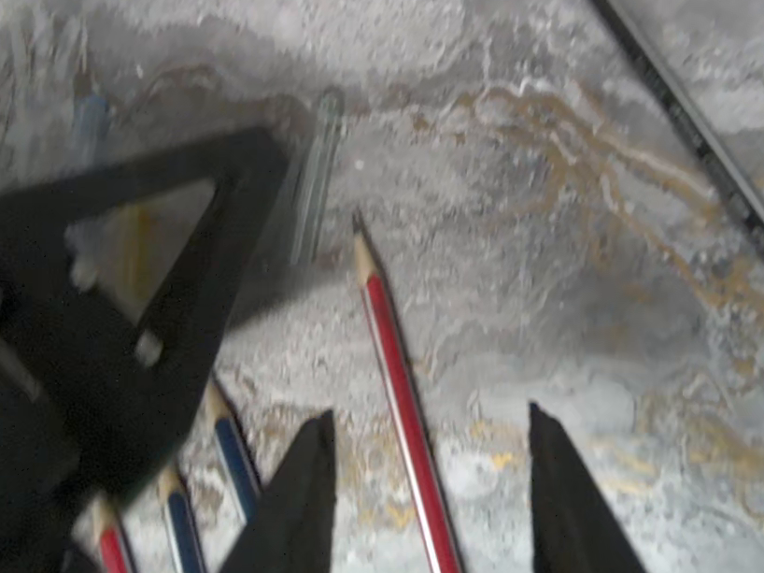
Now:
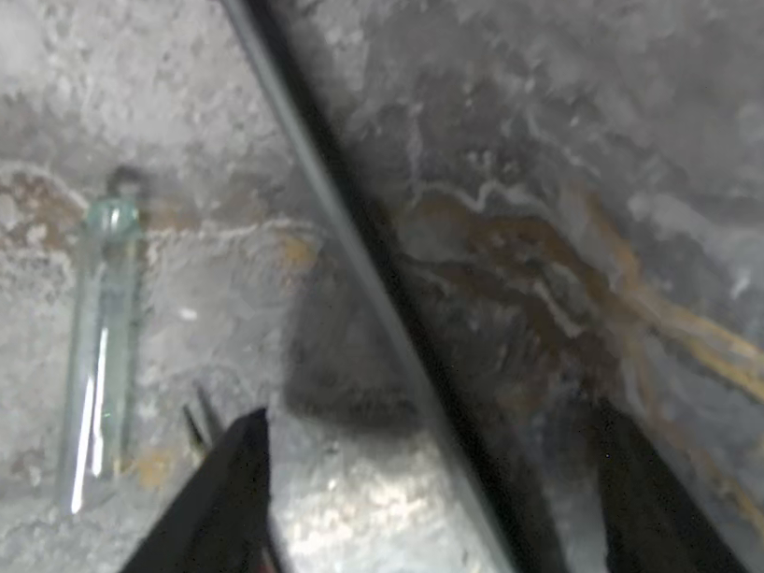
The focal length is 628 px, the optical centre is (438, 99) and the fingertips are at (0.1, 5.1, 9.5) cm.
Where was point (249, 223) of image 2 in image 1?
[396, 110]
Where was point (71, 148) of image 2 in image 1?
[308, 77]
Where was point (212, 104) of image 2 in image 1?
[382, 48]
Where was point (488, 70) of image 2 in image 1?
[526, 19]
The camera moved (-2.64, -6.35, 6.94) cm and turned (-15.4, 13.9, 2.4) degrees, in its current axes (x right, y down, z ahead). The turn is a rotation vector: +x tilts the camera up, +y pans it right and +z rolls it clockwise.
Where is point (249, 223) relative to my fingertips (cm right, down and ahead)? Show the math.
Match in image 1: (396, 110)
Lens distortion: small
Without the rotation = (396, 110) rotated by (15.4, -13.9, -2.4) degrees = (229, -61)
Parallax in y = -61 − 223 = -284 px
Pixels from centre = -61 − 99 = -160 px
Depth = (focal length × move down − pixels from centre × move ahead) ÷ parallax = (628 × (-6.35) − (-160) × 6.94) ÷ (-284) = (-3987.8 − (-1110.4)) ÷ (-284) = -2877.4 ÷ (-284) = 10.1 cm
Right of the camera = (x − centre x) × depth ÷ focal length = (249 − 438) × 10.1 ÷ 628 = -3.0 cm
Down from the camera = (y − centre y) × depth ÷ focal length = (223 − 99) × 10.1 ÷ 628 = 2.0 cm
Offset = (right, down, depth) − fingertips = (-3.0, 2.0, 10.1) − (0.1, 5.1, 9.5) = (-3.1, -3.1, 0.6) cm
Would closing now pinch that exact spot? no
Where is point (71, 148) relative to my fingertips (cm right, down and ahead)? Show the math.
Match in image 1: (308, 77)
Lens distortion: small
Without the rotation = (308, 77) rotated by (15.4, -13.9, -2.4) degrees = (120, -99)
Parallax in y = -99 − 148 = -247 px
Pixels from centre = -99 − 99 = -198 px
Depth = (focal length × move down − pixels from centre × move ahead) ÷ parallax = (628 × (-6.35) − (-198) × 6.94) ÷ (-247) = (-3987.8 − (-1374.12)) ÷ (-247) = -2613.68 ÷ (-247) = 10.6 cm
Right of the camera = (x − centre x) × depth ÷ focal length = (71 − 438) × 10.6 ÷ 628 = -6.2 cm
Down from the camera = (y − centre y) × depth ÷ focal length = (148 − 99) × 10.6 ÷ 628 = 0.8 cm
Offset = (right, down, depth) − fingertips = (-6.2, 0.8, 10.6) − (0.1, 5.1, 9.5) = (-6.3, -4.3, 1.1) cm
Would closing now pinch that exact spot? no
